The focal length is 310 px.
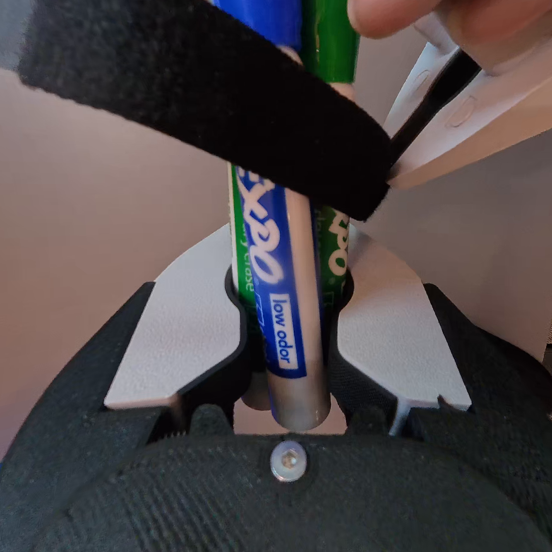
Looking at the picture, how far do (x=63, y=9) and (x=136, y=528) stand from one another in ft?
0.236

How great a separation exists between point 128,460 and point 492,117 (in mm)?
93

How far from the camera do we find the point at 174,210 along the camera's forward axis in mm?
237

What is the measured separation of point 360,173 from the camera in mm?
70

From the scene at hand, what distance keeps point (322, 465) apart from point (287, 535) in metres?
0.010

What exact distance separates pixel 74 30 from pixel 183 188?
0.196 m

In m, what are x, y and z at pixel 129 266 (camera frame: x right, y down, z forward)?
(-0.116, -0.010, 0.254)

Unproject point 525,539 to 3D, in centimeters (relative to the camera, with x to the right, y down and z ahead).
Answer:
(3.4, 3.5, 4.4)

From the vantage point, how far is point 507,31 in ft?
0.165

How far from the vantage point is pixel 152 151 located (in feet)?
0.726

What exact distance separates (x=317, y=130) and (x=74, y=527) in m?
0.074

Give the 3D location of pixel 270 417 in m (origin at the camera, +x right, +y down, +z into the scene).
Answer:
(-0.003, 0.128, 0.304)

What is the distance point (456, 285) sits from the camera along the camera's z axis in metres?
0.251

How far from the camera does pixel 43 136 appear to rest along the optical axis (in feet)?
0.722

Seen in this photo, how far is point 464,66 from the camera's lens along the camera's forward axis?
0.258ft

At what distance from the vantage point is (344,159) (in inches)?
2.58

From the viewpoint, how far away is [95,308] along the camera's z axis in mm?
268

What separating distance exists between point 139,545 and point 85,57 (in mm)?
67
